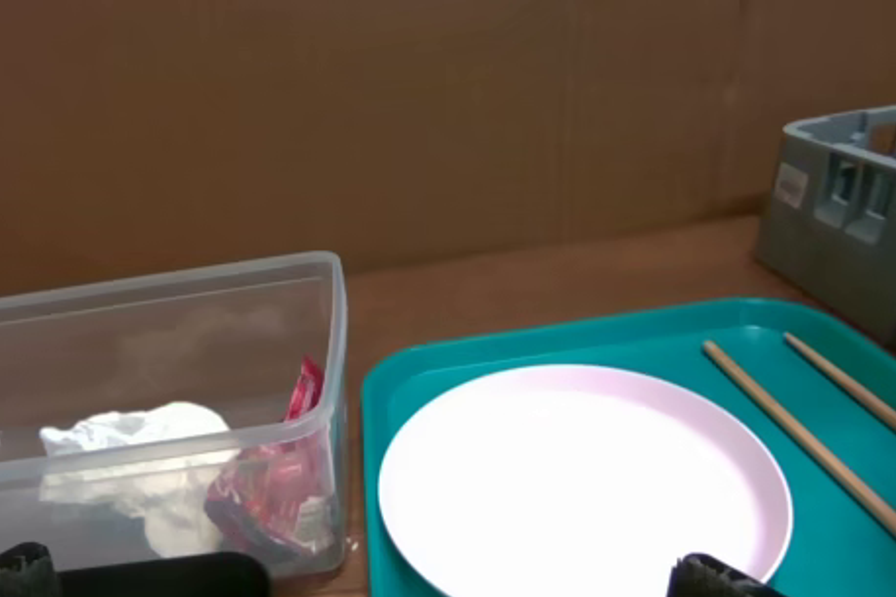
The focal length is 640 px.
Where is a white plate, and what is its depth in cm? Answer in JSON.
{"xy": [574, 472], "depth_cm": 33.1}
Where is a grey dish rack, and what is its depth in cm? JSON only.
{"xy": [875, 231], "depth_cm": 40.0}
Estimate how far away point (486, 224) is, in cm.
59.7
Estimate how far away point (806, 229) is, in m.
0.457
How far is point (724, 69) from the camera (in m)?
0.530
